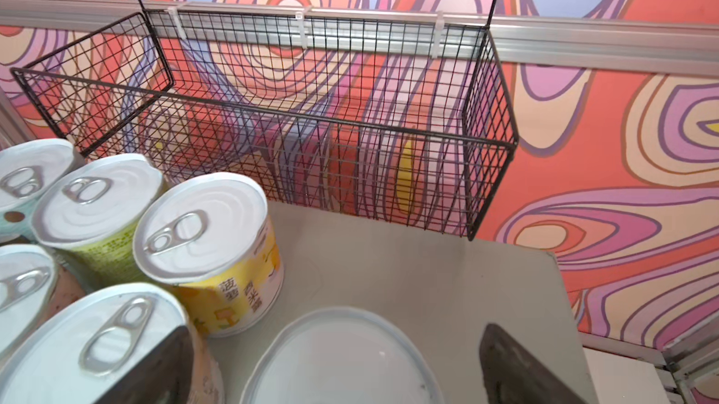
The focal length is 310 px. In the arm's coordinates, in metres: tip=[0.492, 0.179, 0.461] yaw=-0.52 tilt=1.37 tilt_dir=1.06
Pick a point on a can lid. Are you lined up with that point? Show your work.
Can lid: at (341, 381)
Going straight down, the gripper lands at: (331, 385)
Offset right in the image ≈ 0.004 m
Offset up in the image ≈ 0.001 m
Image right, in the arm's axes = (cos(yaw), sin(yaw)) = (cos(-0.52), sin(-0.52)) = (0.868, -0.497)
Image up, in the arm's axes = (-sin(yaw), cos(yaw)) = (0.497, 0.868)
Move = offset right × image right + offset up × image up = 0.004 × (0.868, -0.497) + 0.001 × (0.497, 0.868) = (0.004, -0.001) m
Goal = tip + move = (0.492, 0.179) + (0.004, -0.001) = (0.496, 0.178) m
Length of the move = √(0.004² + (-0.001)²) = 0.004 m
Lined up (within 0.02 m)? 0.004 < 0.02, so yes
